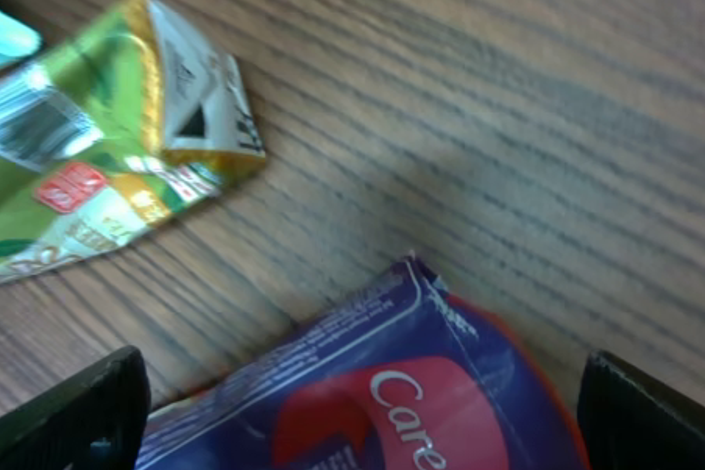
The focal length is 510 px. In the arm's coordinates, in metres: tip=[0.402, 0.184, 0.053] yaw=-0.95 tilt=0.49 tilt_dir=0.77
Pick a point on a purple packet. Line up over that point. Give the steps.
Purple packet: at (401, 389)
Where the gripper would land: (361, 367)
Offset right in the image ≈ 0.008 m
Offset up in the image ≈ -0.004 m
Image right, in the arm's axes = (cos(yaw), sin(yaw)) = (cos(-0.95), sin(-0.95)) = (0.582, -0.813)
Image up, in the arm's axes = (-sin(yaw), cos(yaw)) = (0.813, 0.582)
Move = offset right × image right + offset up × image up = 0.008 × (0.582, -0.813) + (-0.004) × (0.813, 0.582) = (0.001, -0.009) m
Goal = tip + move = (0.402, 0.184) + (0.001, -0.009) = (0.403, 0.175) m
Distance to move = √(0.001² + (-0.009)²) = 0.009 m
Lined up to begin with (within 0.02 m)? 0.009 < 0.02, so yes
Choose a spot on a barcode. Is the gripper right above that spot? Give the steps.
Barcode: at (27, 122)
Where the gripper would land: (361, 367)
Offset right in the image ≈ -0.074 m
Offset up in the image ≈ 0.050 m
Image right, in the arm's axes = (cos(yaw), sin(yaw)) = (cos(-0.95), sin(-0.95)) = (0.582, -0.813)
Image up, in the arm's axes = (-sin(yaw), cos(yaw)) = (0.813, 0.582)
Move = offset right × image right + offset up × image up = -0.074 × (0.582, -0.813) + 0.050 × (0.813, 0.582) = (-0.002, 0.089) m
Goal = tip + move = (0.402, 0.184) + (-0.002, 0.089) = (0.400, 0.273) m
Distance to move = √((-0.002)² + 0.089²) = 0.089 m
Lined up (within 0.02 m)? 0.089 ≥ 0.02, so no
